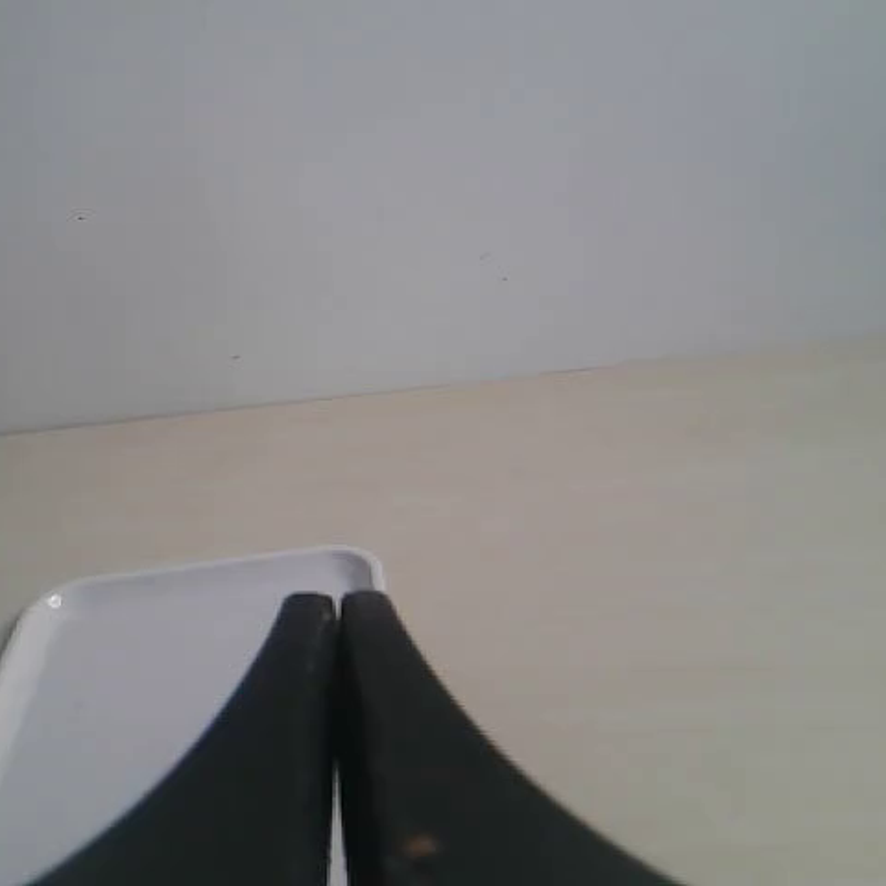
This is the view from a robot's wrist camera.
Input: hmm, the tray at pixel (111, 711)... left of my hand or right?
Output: Left
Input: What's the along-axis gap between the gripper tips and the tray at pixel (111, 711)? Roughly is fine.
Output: 24cm
